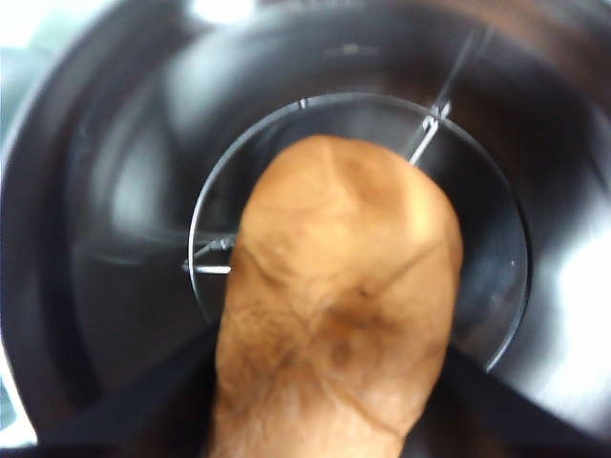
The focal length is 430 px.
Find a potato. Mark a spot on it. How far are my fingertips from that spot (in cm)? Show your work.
Where the fingertips would meet: pixel (316, 330), depth ≈ 12.3 cm
Potato: pixel (340, 304), depth ≈ 8.6 cm
Forward = object depth − fingertip depth = 8.6 − 12.3 = -3.7 cm
Right of the fingertips ≈ 0.4 cm
Down from the fingertips ≈ -1.4 cm
Distance = √(forward² + right² + down²) = √((-3.7)² + 0.4² + (-1.4)²) = 4.0 cm
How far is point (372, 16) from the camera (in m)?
0.137
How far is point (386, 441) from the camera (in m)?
0.083
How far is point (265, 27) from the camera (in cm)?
13.8
